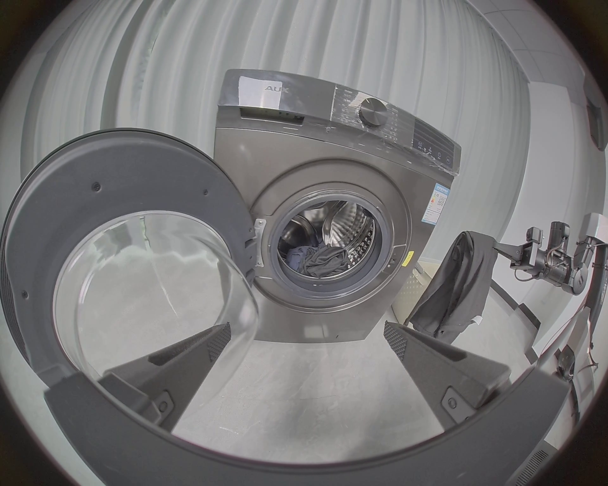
<question>I need to know which of the spot at pixel (299, 236) and the spot at pixel (243, 213) is farther from the camera.</question>
<answer>spot at pixel (299, 236)</answer>
<question>Find the depth of the spot at pixel (385, 119). (Unit: cm) Leave out the unit.</question>
<answer>24.9</answer>
<question>depth check: the spot at pixel (357, 134) beyond the spot at pixel (370, 284)?</question>
<answer>Nope.</answer>
